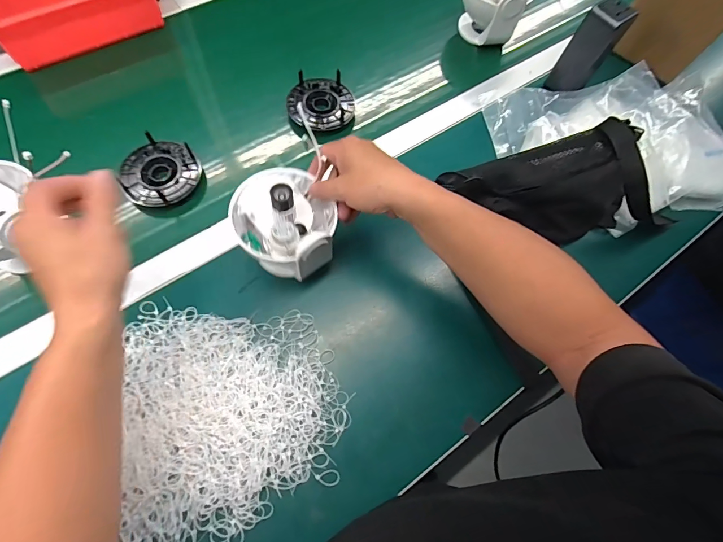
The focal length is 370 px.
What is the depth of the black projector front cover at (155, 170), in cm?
50.2
